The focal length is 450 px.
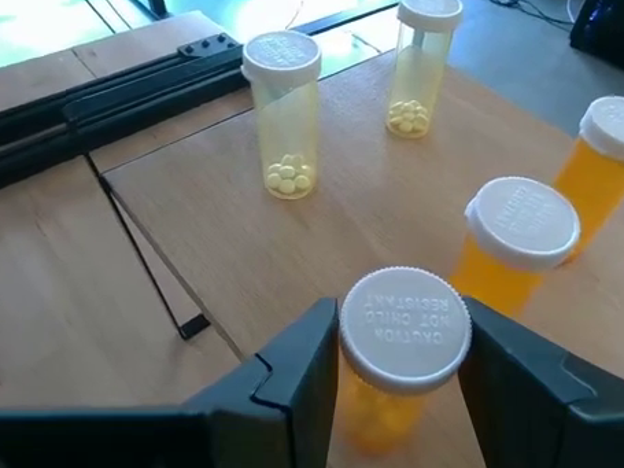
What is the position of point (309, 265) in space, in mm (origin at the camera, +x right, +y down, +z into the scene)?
(0, 12, 169)

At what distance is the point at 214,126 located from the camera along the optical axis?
0.221 meters

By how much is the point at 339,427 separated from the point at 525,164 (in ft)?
0.494

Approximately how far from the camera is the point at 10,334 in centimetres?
31.3

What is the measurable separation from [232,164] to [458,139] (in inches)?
4.35

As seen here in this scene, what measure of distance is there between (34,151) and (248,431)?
0.437 metres

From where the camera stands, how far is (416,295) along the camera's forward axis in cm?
9.2

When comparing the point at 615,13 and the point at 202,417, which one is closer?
the point at 202,417

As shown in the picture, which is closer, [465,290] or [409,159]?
[465,290]

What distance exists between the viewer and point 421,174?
0.656 feet

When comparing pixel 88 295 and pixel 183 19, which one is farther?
pixel 183 19

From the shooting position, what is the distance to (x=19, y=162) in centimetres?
39.8

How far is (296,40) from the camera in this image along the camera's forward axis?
0.156m

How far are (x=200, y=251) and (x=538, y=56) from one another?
247.6 centimetres

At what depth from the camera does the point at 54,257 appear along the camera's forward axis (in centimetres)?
35.2

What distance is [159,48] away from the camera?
1.768 feet

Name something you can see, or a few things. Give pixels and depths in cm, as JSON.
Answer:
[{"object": "white cap", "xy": [405, 335], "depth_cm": 8.7}]

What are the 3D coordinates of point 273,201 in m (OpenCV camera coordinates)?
(-0.015, -0.014, 0.190)
